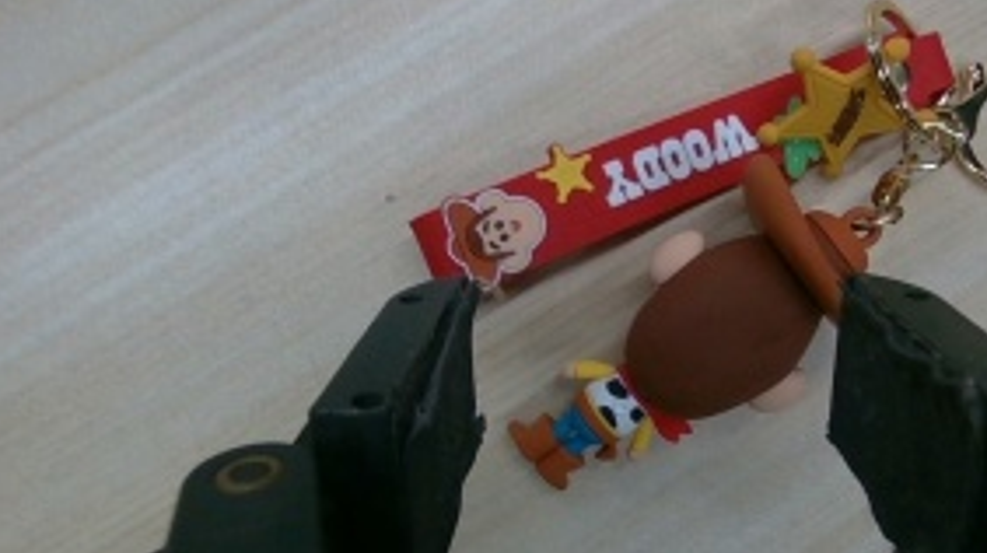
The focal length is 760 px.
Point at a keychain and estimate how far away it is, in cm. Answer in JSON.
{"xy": [726, 320], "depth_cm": 12.6}
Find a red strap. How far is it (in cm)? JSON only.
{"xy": [603, 190], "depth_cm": 13.6}
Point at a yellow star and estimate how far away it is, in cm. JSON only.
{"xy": [561, 173], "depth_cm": 13.4}
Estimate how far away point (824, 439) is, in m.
0.153
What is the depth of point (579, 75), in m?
0.146
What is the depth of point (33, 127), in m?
0.135
